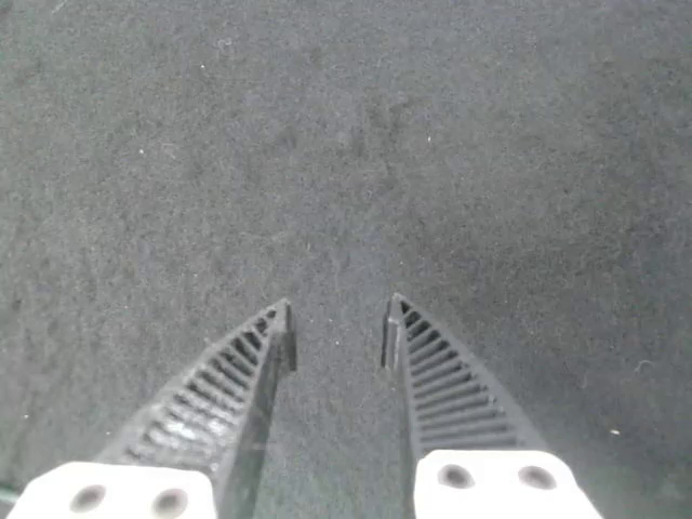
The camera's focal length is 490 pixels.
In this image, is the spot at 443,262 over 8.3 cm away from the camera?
yes

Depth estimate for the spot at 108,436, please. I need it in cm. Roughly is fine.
~19 cm

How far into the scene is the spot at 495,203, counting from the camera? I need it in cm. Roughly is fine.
~18 cm

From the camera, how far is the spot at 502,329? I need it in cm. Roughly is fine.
~17 cm

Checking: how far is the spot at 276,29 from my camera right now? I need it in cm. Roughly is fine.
~21 cm

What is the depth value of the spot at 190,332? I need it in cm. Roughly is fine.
~19 cm

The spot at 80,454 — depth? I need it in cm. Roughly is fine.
~19 cm

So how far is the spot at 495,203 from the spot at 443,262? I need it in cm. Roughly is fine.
~3 cm

